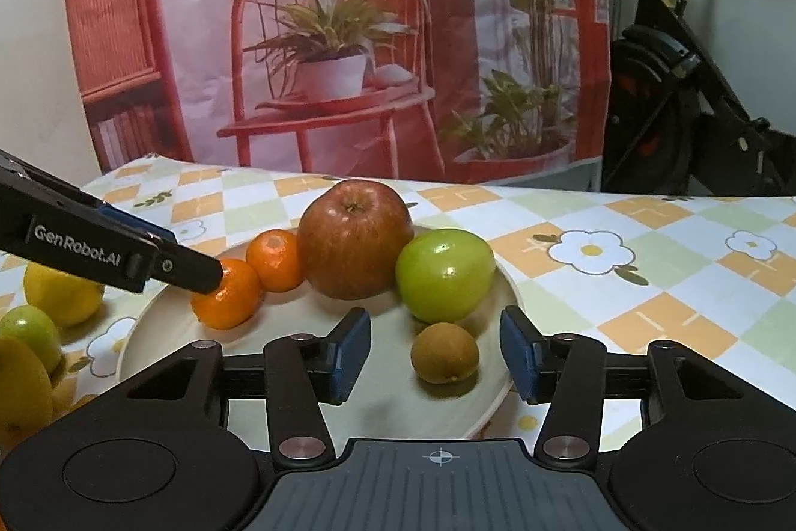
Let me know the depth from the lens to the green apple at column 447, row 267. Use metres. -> 0.201 m
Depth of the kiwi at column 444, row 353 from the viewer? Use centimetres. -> 17.7 cm
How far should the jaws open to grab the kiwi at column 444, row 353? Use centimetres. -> 2.8 cm
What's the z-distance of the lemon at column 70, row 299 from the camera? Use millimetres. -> 211 mm
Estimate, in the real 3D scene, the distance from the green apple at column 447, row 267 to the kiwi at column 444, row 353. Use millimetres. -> 41 mm
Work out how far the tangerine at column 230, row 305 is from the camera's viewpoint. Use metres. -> 0.215 m
